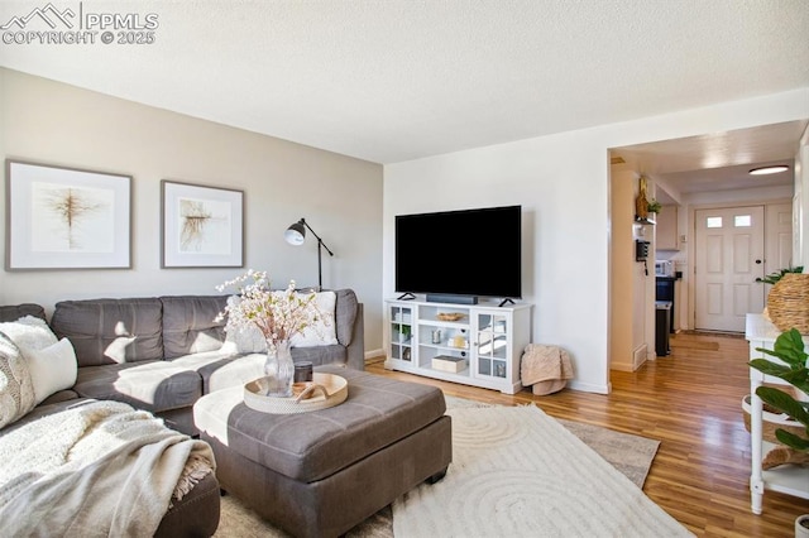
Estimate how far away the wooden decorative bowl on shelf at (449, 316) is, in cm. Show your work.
Endpoints: (436, 316), (465, 316)
True span ≈ 28.4 cm
Apparent span = 465 - 436 = 29 px
Focal length ≈ 440 px
Distance from the camera = focal length * true span / apparent span = 440 * 28.4 / 29 = 430.9 cm
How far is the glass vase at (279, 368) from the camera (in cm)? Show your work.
Endpoints: (279, 341), (279, 397)
True span ≈ 26.9 cm
Apparent span = 397 - 341 = 56 px
Distance from the camera = focal length * true span / apparent span = 440 * 26.9 / 56 = 211.4 cm
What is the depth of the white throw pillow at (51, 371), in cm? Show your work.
Endpoints: (30, 379), (77, 359)
True span ≈ 24.5 cm
Apparent span = sqrt((77 - 30)^2 + (379 - 359)^2) = 51 px
Distance from the camera = focal length * true span / apparent span = 440 * 24.5 / 51 = 211.4 cm
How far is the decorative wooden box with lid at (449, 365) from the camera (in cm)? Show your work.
Endpoints: (431, 362), (467, 366)
True span ≈ 35.7 cm
Apparent span = sqrt((467 - 431)^2 + (366 - 362)^2) = 36 px
Distance from the camera = focal length * true span / apparent span = 440 * 35.7 / 36 = 436.3 cm
